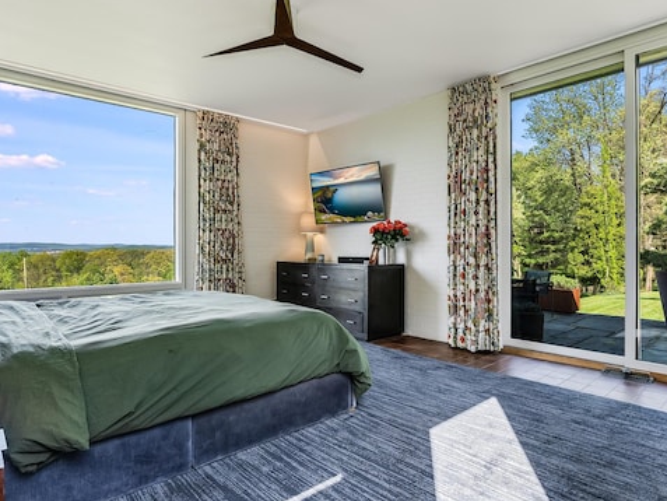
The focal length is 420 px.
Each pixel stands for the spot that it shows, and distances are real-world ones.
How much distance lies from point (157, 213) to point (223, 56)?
2172 mm

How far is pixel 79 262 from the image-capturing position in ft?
15.3

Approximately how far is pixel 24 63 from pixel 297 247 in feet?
11.6

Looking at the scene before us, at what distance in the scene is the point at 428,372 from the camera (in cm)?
346

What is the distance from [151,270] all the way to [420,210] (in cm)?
319

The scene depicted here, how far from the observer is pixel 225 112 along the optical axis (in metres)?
5.39

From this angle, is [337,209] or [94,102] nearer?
[94,102]

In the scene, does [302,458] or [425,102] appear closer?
[302,458]

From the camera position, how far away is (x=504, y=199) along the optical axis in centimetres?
416

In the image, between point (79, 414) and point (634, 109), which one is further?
point (634, 109)

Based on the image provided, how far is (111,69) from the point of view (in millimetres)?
4147

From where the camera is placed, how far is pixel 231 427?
2.11 m

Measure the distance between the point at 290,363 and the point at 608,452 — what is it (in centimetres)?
170

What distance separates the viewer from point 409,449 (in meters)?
2.16

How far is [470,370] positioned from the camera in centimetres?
352

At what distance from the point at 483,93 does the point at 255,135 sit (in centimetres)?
305

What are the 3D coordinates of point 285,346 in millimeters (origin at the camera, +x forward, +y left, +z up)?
(2262, 244, -506)

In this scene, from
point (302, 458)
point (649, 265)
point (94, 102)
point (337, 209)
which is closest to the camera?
point (302, 458)

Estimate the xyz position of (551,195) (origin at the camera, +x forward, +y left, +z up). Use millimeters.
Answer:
(3889, -2107, 532)

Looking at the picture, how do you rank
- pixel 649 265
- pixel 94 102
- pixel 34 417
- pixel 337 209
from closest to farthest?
pixel 34 417 → pixel 649 265 → pixel 94 102 → pixel 337 209

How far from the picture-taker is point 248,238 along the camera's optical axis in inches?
225

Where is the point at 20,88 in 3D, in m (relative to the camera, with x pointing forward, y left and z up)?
(4.42, 3.06, 1.59)

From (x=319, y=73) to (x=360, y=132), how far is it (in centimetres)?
152
